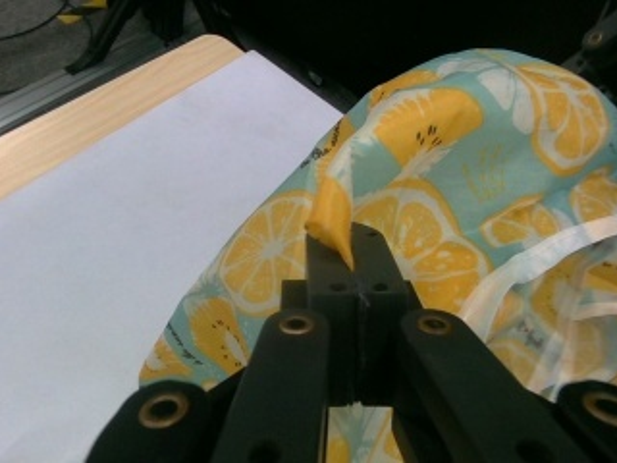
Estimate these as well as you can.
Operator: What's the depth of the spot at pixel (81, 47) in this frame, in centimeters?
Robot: Looks like 127 centimeters.
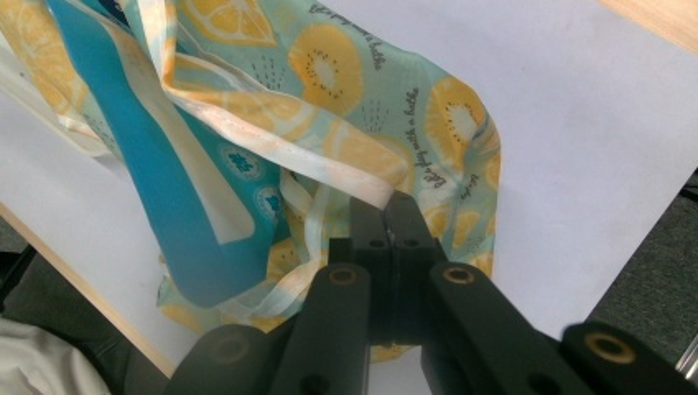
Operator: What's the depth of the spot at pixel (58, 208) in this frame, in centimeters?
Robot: Looks like 37 centimeters.
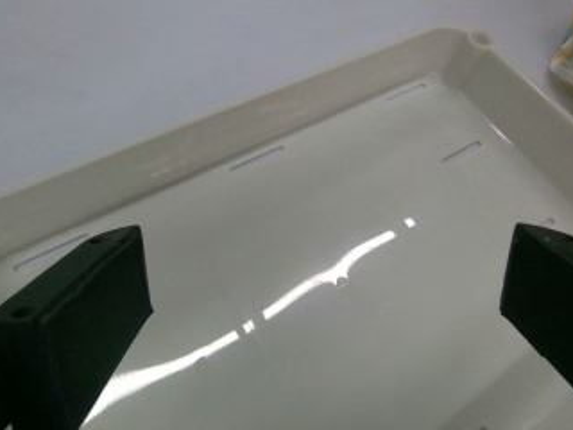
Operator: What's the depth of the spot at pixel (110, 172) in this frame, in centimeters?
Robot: Looks like 19 centimeters.
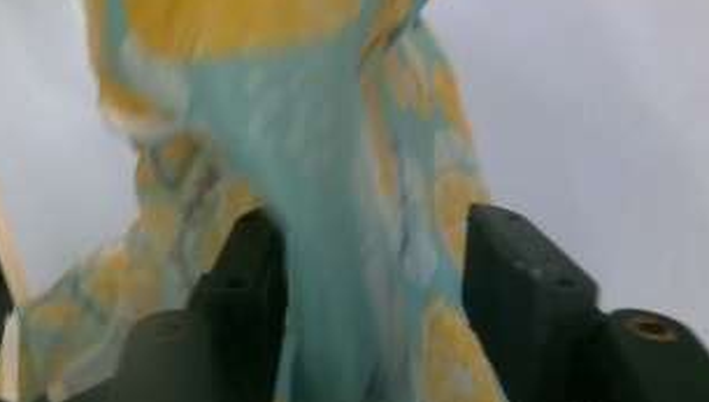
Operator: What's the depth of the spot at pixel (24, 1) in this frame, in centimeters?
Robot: Looks like 33 centimeters.
